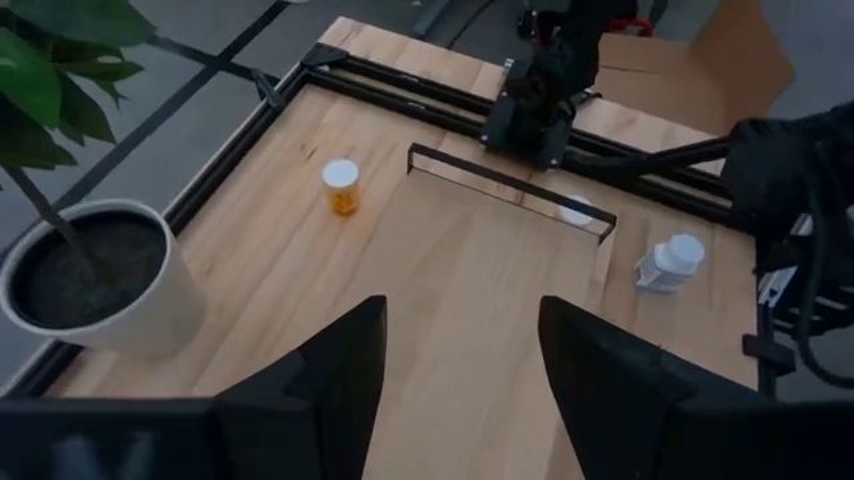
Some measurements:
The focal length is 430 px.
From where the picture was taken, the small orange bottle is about 54 centimetres away.
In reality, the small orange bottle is 4 centimetres wide.
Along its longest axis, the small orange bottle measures 7 centimetres.
